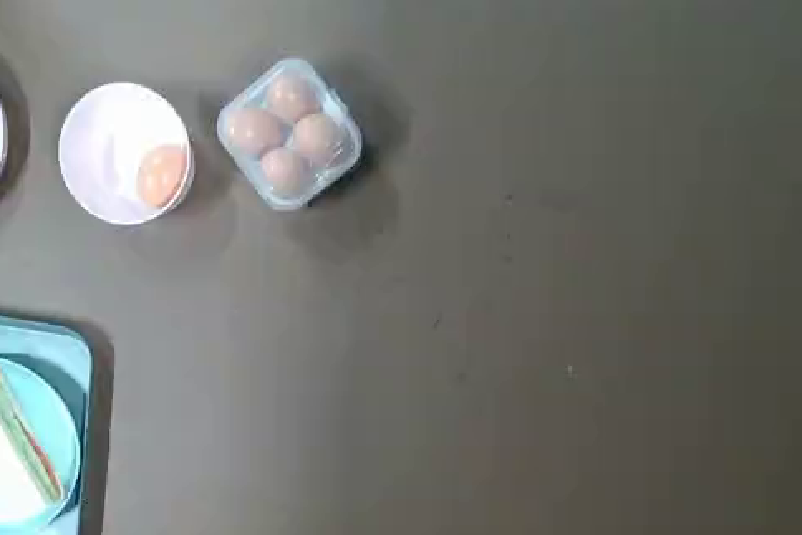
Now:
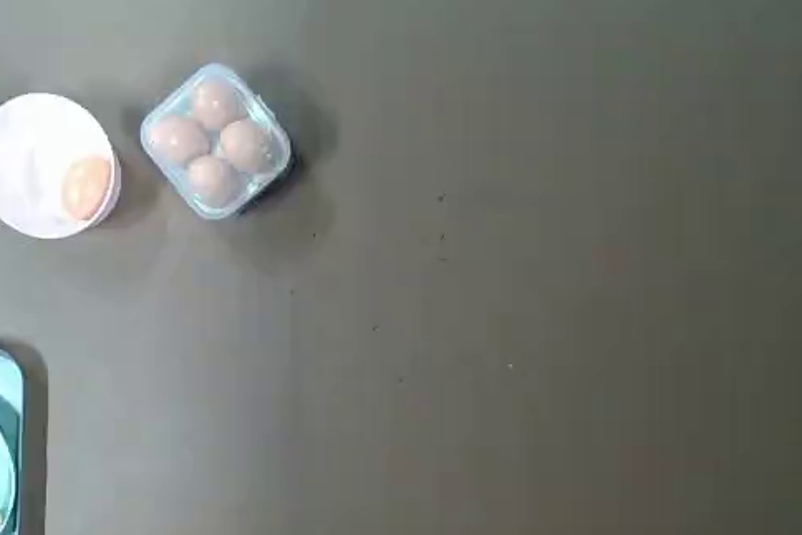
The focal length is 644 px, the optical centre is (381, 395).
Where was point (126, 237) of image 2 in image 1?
[197, 226]
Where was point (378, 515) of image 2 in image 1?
[429, 512]
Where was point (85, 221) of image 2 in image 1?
[159, 208]
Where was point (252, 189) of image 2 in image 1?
[322, 182]
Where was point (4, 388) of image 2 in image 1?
[73, 367]
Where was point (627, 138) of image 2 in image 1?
[704, 142]
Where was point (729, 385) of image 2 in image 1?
[798, 399]
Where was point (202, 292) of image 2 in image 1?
[268, 282]
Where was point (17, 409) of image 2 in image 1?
[84, 388]
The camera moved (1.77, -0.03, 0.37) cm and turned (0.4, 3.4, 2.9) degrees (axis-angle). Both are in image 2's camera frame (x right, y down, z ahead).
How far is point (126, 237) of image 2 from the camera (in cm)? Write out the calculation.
In image 1: (197, 226)
Lens distortion: small
With the camera's turn undone = (197, 226) rotated by (-0.4, -3.4, -2.9) degrees = (147, 238)
Disparity in x = 147 - 126 = 21 px
Pixels from centre = 147 - 381 = -234 px
Depth = (focal length × move right - pixels from centre × move ahead) / disparity = (644 × 1.77 - (-234) × 0.37) / 21 = (1139.88 - (-86.58)) / 21 = 1226.46 / 21 = 58.4 cm
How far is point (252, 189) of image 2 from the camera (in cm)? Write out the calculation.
In image 1: (322, 182)
Lens distortion: small
With the camera's turn undone = (322, 182) rotated by (-0.4, -3.4, -2.9) degrees = (273, 190)
Disparity in x = 273 - 252 = 21 px
Pixels from centre = 273 - 381 = -108 px
Depth = (focal length × move right - pixels from centre × move ahead) / disparity = (644 × 1.77 - (-108) × 0.37) / 21 = (1139.88 - (-39.96)) / 21 = 1179.84 / 21 = 56.2 cm
